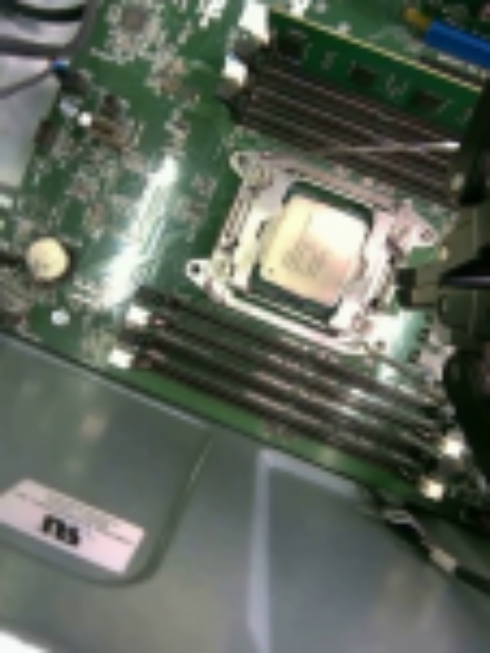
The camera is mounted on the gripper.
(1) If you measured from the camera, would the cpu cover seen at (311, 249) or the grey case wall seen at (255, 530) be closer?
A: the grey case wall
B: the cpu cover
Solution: A: the grey case wall
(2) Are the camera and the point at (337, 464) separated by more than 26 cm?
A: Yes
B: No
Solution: B: No
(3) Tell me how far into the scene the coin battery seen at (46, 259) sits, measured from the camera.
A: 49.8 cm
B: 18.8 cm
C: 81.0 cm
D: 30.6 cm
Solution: B: 18.8 cm
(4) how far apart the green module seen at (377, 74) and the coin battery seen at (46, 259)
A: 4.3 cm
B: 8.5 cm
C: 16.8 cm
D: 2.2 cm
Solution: C: 16.8 cm
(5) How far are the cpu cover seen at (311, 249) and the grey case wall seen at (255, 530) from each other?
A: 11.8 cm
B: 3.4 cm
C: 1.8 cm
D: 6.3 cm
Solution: A: 11.8 cm
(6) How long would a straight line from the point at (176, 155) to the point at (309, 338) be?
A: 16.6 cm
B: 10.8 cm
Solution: B: 10.8 cm
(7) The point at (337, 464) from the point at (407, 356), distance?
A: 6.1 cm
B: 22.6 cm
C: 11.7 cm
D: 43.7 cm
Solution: A: 6.1 cm
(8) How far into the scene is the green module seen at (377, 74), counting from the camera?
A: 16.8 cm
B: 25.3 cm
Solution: A: 16.8 cm
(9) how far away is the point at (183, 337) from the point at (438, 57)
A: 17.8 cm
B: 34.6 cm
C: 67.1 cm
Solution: A: 17.8 cm
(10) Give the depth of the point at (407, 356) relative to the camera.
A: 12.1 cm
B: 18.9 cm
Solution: B: 18.9 cm
